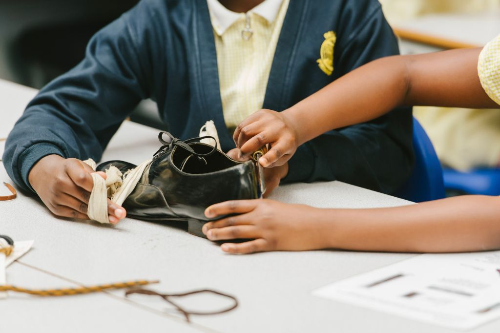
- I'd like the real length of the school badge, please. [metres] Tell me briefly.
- 0.08 m end to end.
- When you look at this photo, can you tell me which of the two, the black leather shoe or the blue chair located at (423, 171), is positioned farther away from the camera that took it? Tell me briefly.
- The blue chair, I'd say.
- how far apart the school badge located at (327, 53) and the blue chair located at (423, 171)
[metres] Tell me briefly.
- Around 0.28 m.
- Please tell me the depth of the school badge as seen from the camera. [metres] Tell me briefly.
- Estimated at 1.76 m.
